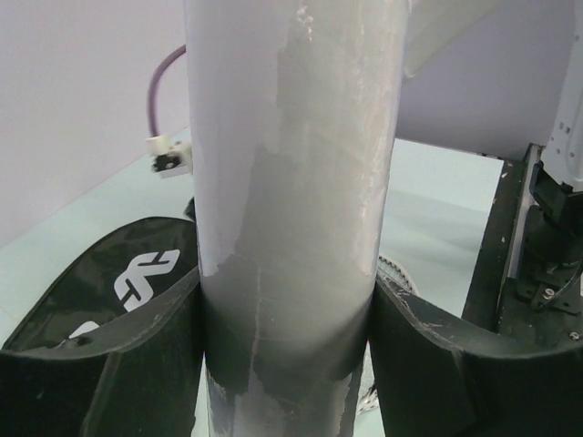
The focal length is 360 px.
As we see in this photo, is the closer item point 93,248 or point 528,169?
point 93,248

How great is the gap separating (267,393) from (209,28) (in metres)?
0.100

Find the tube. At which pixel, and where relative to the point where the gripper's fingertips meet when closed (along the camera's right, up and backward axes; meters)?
[291,164], offset (0.001, 0.031, 0.068)

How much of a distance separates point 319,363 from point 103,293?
18.94 inches

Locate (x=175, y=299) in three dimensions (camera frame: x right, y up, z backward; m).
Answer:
(-0.033, -0.021, -0.097)

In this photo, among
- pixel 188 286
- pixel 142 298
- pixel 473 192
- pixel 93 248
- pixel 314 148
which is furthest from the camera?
pixel 473 192

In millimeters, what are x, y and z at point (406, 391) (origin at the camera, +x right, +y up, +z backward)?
(25, -38, -79)

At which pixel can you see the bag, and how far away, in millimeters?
[110,283], 505 millimeters

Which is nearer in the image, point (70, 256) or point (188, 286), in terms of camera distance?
point (188, 286)

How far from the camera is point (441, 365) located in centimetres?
6.1

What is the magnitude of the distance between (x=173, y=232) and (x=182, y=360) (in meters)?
0.511

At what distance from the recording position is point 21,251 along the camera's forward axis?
0.584 metres

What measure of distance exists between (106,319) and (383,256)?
0.390m

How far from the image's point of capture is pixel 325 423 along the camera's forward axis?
0.372ft

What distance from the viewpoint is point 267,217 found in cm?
8.7

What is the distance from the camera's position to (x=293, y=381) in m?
0.104

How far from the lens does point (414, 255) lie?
52.1 cm

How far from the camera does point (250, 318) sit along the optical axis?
0.323ft

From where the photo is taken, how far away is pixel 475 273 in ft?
1.630
